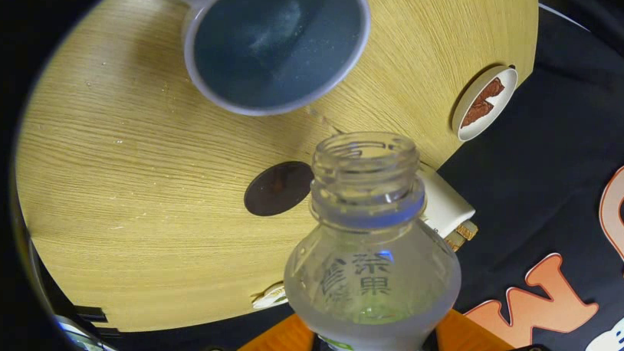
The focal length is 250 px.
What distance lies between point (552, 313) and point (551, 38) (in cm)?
91.8

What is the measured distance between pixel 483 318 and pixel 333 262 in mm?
637

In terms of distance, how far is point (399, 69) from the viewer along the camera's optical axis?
244 millimetres

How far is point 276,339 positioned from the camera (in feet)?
0.296

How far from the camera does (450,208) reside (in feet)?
1.250

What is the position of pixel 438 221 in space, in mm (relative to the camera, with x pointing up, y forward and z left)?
(-86, 365, -203)

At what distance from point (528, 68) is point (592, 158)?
1.011ft

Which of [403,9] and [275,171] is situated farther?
[275,171]

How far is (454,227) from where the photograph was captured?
378mm

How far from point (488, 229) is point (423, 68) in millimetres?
465

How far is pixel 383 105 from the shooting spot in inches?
11.29

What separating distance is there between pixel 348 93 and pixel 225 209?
0.668ft

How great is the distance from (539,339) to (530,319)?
3.54 inches

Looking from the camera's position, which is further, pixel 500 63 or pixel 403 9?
pixel 500 63

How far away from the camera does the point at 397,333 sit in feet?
0.207

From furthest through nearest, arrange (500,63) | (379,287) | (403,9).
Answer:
(500,63) → (403,9) → (379,287)

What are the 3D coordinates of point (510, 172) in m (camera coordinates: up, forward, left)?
(0.018, 0.467, -0.468)

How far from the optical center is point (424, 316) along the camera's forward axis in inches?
2.53

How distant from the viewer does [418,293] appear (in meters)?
0.067

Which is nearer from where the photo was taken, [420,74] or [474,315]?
[420,74]

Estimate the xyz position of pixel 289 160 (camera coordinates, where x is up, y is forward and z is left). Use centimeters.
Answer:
(2.0, 28.6, 2.6)

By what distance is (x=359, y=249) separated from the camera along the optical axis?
0.241 ft

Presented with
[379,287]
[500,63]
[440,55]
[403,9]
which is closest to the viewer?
[379,287]
